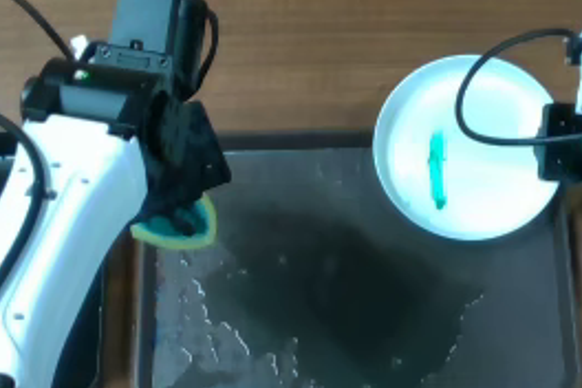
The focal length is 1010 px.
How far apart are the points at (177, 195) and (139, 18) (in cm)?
15.5
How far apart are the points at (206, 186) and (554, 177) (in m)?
0.30
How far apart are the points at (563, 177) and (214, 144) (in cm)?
30.6
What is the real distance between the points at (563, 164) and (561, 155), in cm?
0.8
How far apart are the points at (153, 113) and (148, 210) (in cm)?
17.9
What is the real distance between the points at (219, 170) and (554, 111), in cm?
29.7
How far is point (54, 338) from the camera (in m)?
0.51
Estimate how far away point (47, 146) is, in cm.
54.4
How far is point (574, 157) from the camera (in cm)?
86.9
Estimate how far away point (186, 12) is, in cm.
65.5
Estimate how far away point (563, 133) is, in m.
0.86
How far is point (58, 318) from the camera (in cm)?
51.0
